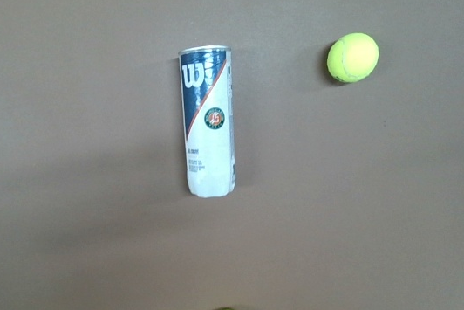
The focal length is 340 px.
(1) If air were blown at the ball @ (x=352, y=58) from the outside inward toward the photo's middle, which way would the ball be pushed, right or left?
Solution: Left.
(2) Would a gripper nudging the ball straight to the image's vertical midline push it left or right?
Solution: Left.
